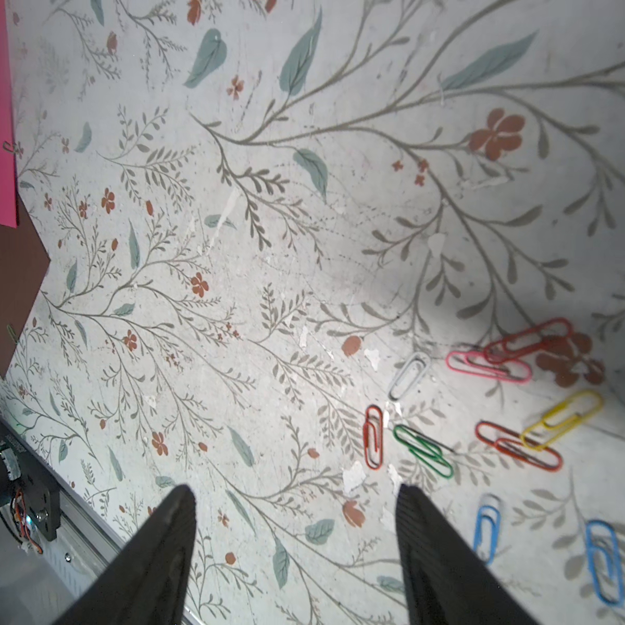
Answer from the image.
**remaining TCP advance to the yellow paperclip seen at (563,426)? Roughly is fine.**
3 centimetres

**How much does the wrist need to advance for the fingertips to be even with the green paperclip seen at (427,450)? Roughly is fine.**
5 centimetres

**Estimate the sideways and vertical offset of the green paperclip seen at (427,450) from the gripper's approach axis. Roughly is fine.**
5 centimetres right; 3 centimetres down

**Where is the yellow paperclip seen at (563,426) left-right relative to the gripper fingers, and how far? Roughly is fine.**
9 centimetres right

